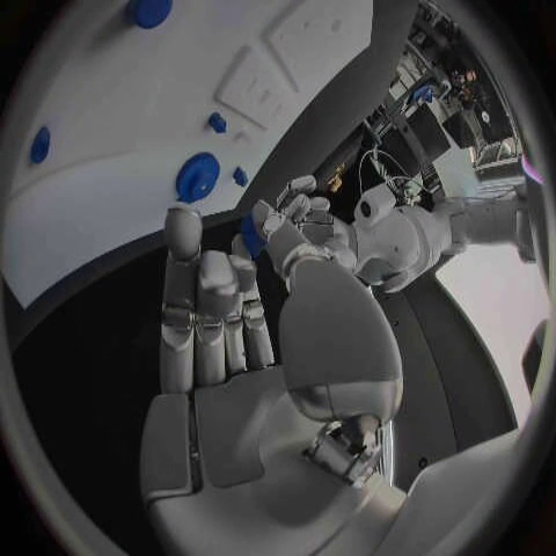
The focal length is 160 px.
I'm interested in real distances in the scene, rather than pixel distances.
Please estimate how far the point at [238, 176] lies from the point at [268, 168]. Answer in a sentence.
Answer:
The straight-line distance between the point at [238, 176] and the point at [268, 168] is 0.122 m.
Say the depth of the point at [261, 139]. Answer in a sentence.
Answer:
The distance from the camera to the point at [261, 139] is 0.210 m.
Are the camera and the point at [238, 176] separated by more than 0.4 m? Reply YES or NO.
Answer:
NO
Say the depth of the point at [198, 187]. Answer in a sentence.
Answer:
The point at [198, 187] has a depth from the camera of 0.165 m.
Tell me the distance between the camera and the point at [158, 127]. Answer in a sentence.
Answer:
The point at [158, 127] appears at a camera distance of 0.087 m.
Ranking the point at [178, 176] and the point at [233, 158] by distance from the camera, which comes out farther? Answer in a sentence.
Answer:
In terms of distance to the camera, between the point at [178, 176] and the point at [233, 158] the larger belongs to the point at [233, 158].
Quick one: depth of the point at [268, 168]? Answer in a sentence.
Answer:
Along the camera's viewing axis, the point at [268, 168] is 0.321 m out.
